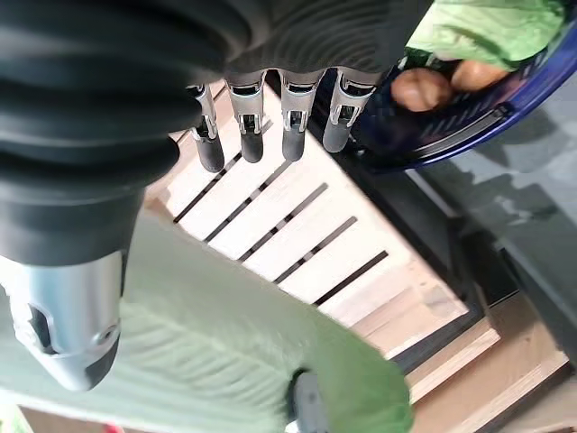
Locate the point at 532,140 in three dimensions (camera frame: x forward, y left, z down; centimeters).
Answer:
(60.0, -54.1, -18.9)

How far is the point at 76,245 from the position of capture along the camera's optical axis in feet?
0.185

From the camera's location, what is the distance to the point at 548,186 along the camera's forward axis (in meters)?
0.616

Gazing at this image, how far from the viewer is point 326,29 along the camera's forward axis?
0.072 metres

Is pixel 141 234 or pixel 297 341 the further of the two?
pixel 297 341

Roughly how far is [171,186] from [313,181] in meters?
0.276

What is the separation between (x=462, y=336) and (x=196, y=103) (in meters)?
0.453

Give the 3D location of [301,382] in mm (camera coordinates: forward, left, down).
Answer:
(151, -14, 79)

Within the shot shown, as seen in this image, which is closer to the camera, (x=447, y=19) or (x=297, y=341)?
(x=297, y=341)

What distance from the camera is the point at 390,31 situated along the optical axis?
0.253 ft

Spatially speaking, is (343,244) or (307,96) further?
(343,244)

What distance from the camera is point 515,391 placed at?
33.1 centimetres

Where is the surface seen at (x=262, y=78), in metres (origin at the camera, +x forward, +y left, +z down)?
(0.126, 0.005, -0.067)

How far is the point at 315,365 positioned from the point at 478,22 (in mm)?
417

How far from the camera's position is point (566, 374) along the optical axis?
0.341 metres

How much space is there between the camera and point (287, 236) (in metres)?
0.485

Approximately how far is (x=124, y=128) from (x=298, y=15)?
47 millimetres

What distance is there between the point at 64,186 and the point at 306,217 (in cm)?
42.0

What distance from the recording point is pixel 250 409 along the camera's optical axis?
0.456 ft

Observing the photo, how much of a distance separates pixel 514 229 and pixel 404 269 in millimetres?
503

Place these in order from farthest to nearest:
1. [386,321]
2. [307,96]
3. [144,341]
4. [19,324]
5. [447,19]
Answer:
[386,321] → [447,19] → [307,96] → [144,341] → [19,324]

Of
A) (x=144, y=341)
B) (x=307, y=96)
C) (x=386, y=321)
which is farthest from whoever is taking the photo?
(x=386, y=321)

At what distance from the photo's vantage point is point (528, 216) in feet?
2.170
